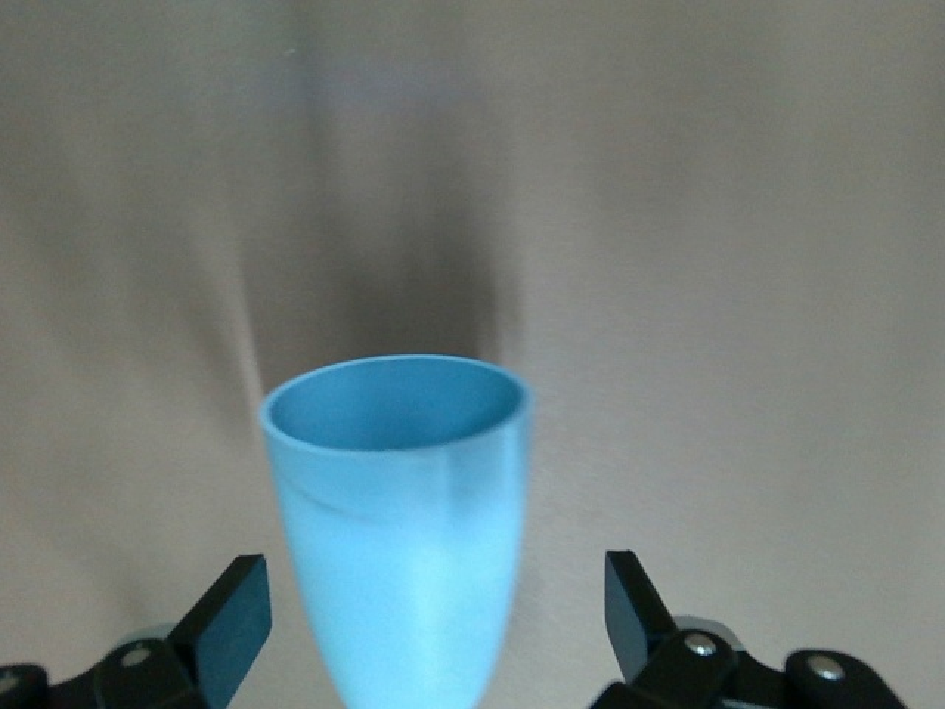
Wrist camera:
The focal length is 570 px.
Q: Am I supposed to move up or down in my camera frame to point at the light blue cup?
A: Aiming the end effector at the light blue cup requires, in the camera image, a move up.
Q: how far left or right do the fingers have to go to be in line with the light blue cup
Report lengths in millimetres.
A: The side-to-side move that centers the gripper on the light blue cup is 7 millimetres to the left.
